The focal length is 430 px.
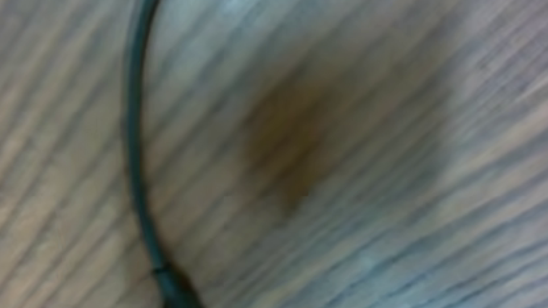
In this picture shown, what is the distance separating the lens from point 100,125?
0.413 feet

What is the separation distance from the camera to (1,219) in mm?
132

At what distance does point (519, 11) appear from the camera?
12.0 centimetres

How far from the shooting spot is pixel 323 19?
0.12m

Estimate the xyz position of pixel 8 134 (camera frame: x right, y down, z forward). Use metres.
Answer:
(-0.084, -0.006, 0.127)

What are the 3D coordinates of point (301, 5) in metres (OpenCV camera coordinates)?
(0.007, -0.040, 0.119)

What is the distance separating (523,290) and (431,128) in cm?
5.8

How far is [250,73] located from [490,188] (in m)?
0.08

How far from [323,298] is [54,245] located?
90 millimetres

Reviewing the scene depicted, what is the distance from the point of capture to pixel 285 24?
4.74 inches

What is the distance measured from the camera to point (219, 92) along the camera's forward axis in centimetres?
12.4

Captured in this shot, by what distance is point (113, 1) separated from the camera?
0.12 m

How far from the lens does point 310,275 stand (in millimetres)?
135

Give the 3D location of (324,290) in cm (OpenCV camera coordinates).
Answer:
(1.6, 4.3, 13.6)

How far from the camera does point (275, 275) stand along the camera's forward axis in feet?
0.44

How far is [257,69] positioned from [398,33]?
3.9 centimetres

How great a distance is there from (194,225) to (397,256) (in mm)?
63

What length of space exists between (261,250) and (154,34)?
0.237ft
